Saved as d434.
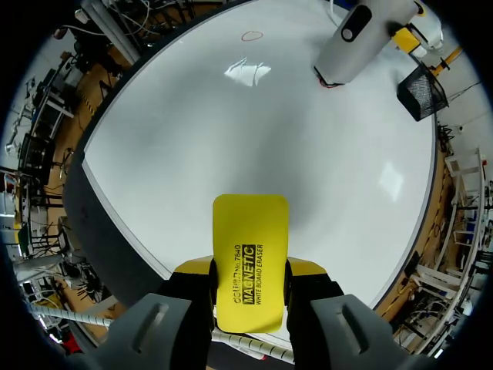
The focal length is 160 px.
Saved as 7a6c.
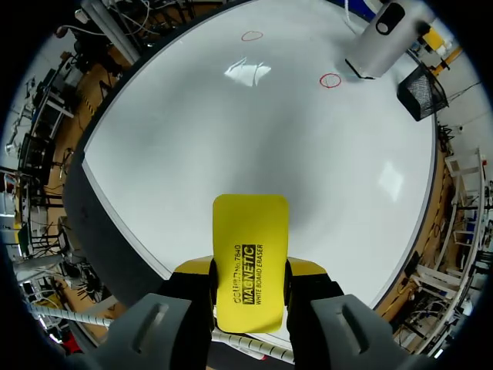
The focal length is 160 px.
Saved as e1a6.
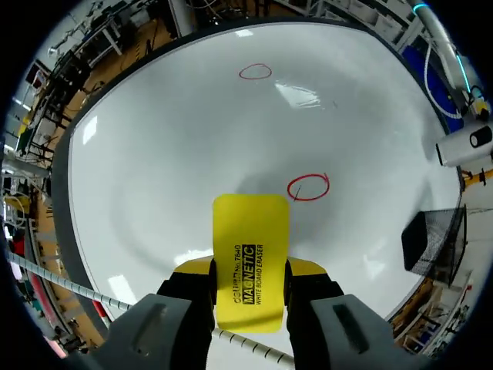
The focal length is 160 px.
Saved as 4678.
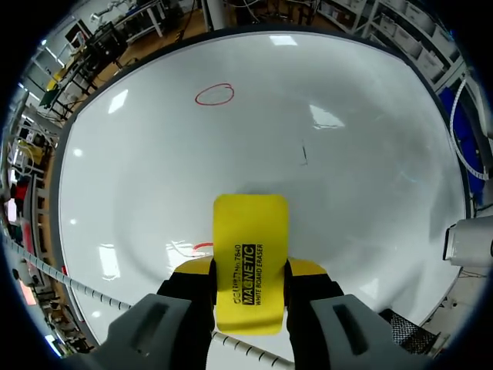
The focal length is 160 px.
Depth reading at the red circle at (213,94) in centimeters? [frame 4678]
15.3 centimetres
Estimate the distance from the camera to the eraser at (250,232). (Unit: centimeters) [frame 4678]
9.1 centimetres
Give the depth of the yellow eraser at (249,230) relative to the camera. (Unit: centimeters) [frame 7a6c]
9.0 centimetres
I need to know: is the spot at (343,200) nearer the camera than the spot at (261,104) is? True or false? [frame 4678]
true
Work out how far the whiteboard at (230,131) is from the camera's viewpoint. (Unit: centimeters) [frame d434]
17.7 centimetres
